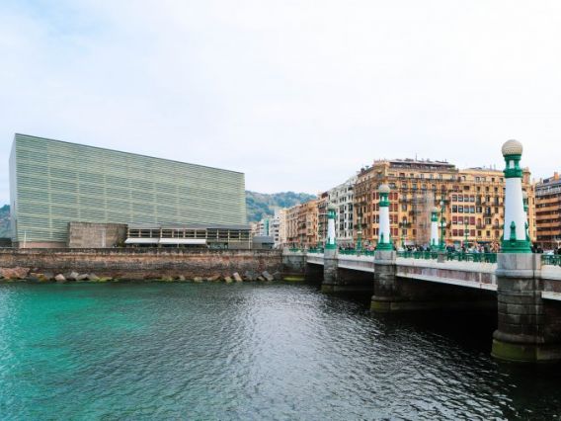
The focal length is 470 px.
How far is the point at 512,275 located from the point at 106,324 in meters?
30.9

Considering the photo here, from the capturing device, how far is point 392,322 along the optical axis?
37916 mm

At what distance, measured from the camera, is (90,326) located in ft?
126

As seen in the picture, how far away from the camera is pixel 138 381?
23857 mm

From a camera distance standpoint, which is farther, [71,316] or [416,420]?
[71,316]

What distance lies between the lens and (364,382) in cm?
2335

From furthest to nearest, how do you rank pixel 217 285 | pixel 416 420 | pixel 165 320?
pixel 217 285 > pixel 165 320 > pixel 416 420

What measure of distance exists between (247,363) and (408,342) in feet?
36.4

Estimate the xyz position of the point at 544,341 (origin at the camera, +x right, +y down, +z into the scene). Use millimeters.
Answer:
(13287, 6593, 23361)

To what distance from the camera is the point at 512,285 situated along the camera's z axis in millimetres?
24026

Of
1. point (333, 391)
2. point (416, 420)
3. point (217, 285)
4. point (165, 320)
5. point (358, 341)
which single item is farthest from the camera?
point (217, 285)

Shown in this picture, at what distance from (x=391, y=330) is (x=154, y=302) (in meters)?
28.0

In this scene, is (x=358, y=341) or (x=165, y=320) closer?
(x=358, y=341)

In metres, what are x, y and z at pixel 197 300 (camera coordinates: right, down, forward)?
(-9.39, 10.22, 53.98)

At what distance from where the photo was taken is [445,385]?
22433 millimetres

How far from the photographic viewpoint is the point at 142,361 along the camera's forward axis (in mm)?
27646

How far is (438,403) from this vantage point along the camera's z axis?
66.4ft

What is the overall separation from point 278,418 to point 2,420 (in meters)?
11.2

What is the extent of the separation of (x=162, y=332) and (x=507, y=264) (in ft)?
80.0

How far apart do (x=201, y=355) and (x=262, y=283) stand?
48.5 metres

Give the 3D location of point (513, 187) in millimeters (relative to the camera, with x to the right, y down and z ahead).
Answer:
(12717, -1258, 25467)

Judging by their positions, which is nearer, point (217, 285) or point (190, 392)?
point (190, 392)

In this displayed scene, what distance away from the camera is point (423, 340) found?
31.6m
